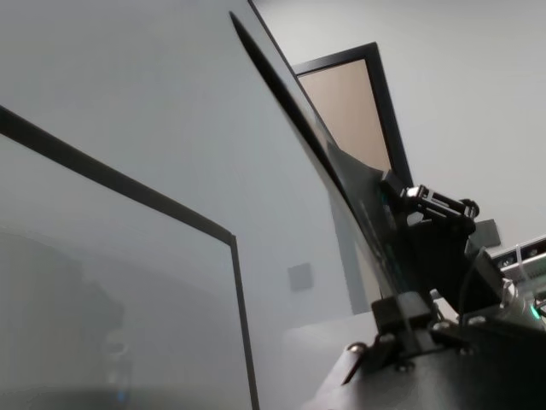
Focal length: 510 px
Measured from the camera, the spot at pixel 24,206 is 0.258 m away.
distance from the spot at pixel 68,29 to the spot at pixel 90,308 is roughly 0.177 m
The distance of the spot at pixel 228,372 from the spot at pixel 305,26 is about 1.678 m.
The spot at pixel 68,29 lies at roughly 0.329 m from the camera.
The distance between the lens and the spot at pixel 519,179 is 1.574 m.
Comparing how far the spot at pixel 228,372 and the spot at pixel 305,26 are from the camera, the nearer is the spot at pixel 228,372.
